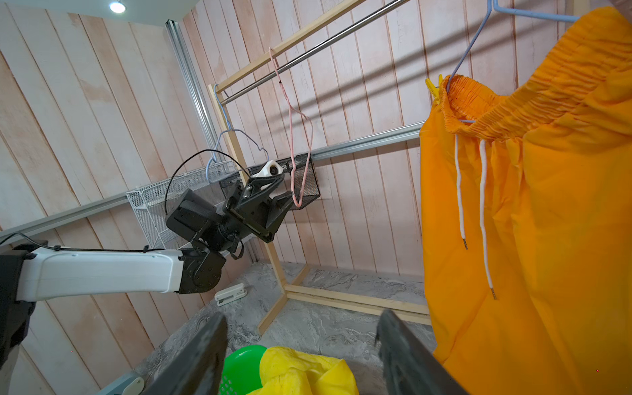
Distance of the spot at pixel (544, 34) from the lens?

approximately 15.8 inches

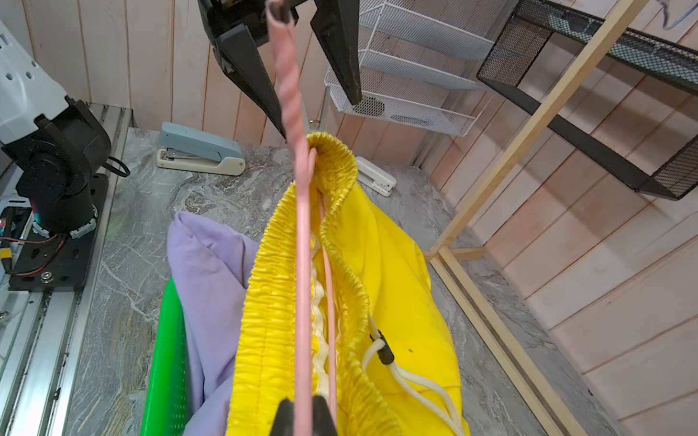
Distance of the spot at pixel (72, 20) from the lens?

approximately 19.3 inches

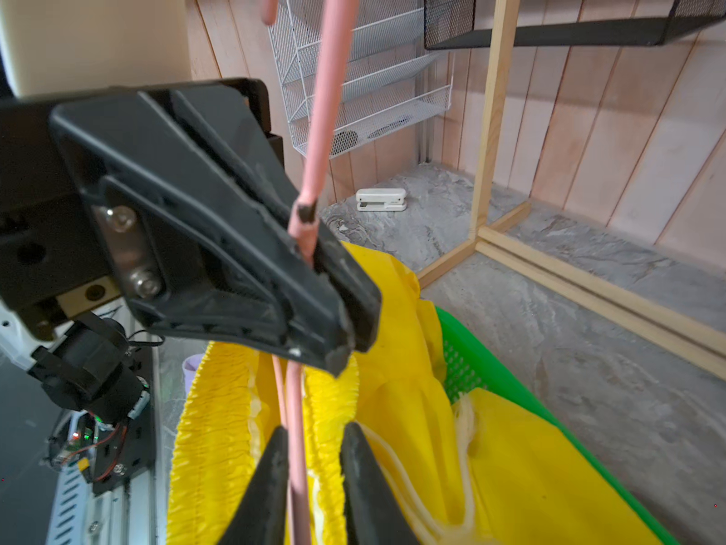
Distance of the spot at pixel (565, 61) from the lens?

approximately 20.9 inches

